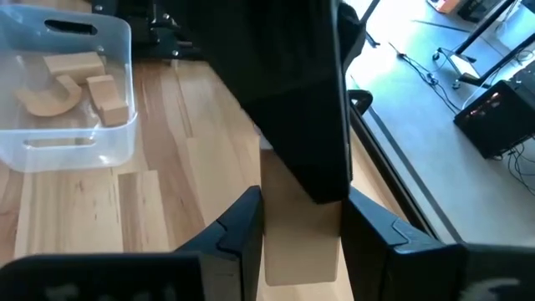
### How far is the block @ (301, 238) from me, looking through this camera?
9.9 cm

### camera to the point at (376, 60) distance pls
277.1 cm

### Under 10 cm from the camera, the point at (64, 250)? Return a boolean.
False

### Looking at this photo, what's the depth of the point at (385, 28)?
331.5 cm

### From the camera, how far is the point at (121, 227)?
29.4 cm

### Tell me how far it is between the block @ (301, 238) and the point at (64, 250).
28.0 cm

